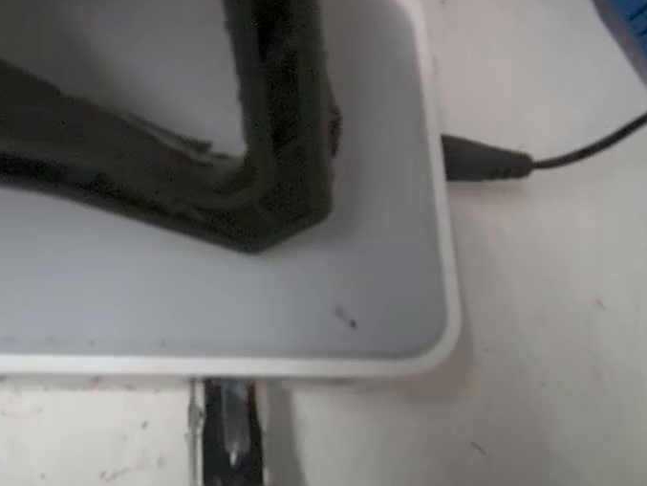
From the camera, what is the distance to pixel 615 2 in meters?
0.159

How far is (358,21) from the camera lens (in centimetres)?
11.6

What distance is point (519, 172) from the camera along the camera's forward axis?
0.141 m

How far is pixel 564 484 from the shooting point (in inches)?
5.17

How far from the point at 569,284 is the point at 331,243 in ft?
0.215

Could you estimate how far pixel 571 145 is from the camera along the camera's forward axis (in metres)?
0.156

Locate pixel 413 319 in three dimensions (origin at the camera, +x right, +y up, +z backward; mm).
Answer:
(13, -11, -105)

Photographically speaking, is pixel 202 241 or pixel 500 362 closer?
pixel 202 241

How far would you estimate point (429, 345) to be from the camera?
0.105m

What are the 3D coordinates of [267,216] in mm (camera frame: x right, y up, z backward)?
(-9, 4, -92)

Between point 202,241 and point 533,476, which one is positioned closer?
point 202,241

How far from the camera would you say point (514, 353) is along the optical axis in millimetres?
136

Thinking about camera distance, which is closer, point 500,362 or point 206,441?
point 206,441

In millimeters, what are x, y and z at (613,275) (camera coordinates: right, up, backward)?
(61, -6, -150)

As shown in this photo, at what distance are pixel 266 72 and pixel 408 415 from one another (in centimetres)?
7.6

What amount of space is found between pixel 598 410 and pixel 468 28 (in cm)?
8.3

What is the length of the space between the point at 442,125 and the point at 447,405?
0.183 feet

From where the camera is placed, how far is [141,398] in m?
0.108

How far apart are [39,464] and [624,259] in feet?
0.413

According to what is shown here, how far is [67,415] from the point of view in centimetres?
10.3
